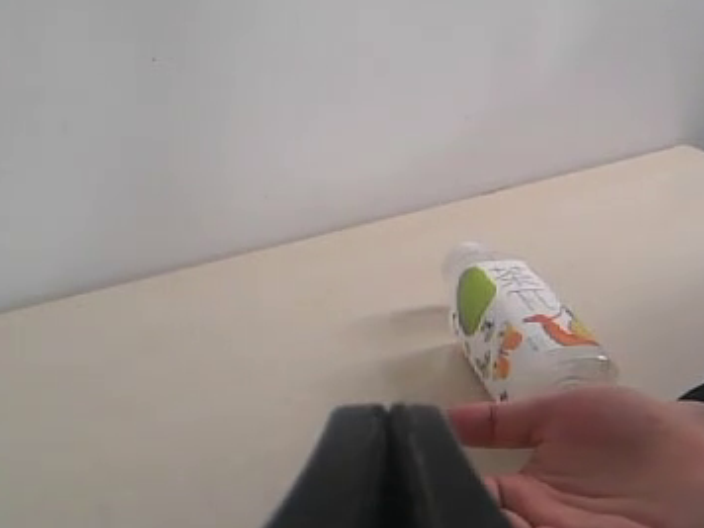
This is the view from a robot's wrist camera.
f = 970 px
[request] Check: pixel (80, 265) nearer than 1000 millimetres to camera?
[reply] yes
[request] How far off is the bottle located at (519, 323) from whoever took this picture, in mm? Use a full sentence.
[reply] Seen from the camera, the bottle located at (519, 323) lies at a depth of 580 millimetres.
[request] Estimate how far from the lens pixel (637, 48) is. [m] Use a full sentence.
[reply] Pixel (637, 48) sits 0.948 metres from the camera.
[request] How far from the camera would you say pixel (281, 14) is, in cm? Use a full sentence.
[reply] Pixel (281, 14) is at a depth of 70.5 centimetres.
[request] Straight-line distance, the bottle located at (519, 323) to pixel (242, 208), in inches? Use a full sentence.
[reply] The 3D distance between the bottle located at (519, 323) and pixel (242, 208) comes to 10.7 inches.
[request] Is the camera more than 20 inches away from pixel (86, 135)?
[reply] yes
